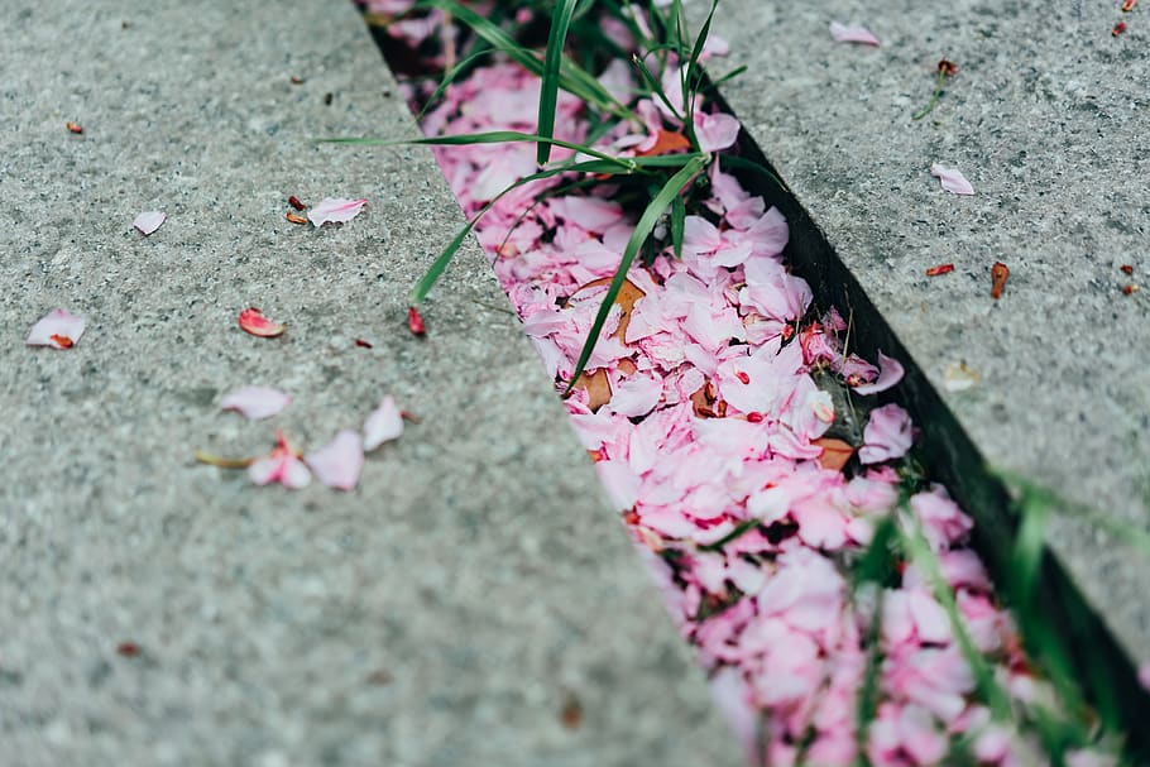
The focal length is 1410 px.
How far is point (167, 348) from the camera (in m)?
0.290
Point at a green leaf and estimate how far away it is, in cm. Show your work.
Location: (632, 253)
Endpoints: (564, 392), (695, 157)
Size in pixels = sqrt((695 - 564)^2 + (392 - 157)^2) = 269 px
Physical size ≈ 5.8 cm
Depth = focal length * physical size / size in pixels = 1410 * 5.8 / 269 = 30.4 cm
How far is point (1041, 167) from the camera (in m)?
0.313
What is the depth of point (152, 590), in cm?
25.8
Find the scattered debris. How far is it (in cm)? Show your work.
Location: (255, 402)
Endpoints: (220, 402), (291, 401)
Size in pixels = sqrt((291 - 220)^2 + (402 - 401)^2) = 71 px
Physical size ≈ 1.4 cm
Depth = focal length * physical size / size in pixels = 1410 * 1.4 / 71 = 27.8 cm
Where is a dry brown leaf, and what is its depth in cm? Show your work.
Location: (621, 301)
Endpoints: (602, 277), (629, 322)
Size in pixels = sqrt((629 - 602)^2 + (322 - 277)^2) = 52 px
Physical size ≈ 1.2 cm
Depth = focal length * physical size / size in pixels = 1410 * 1.2 / 52 = 32.5 cm
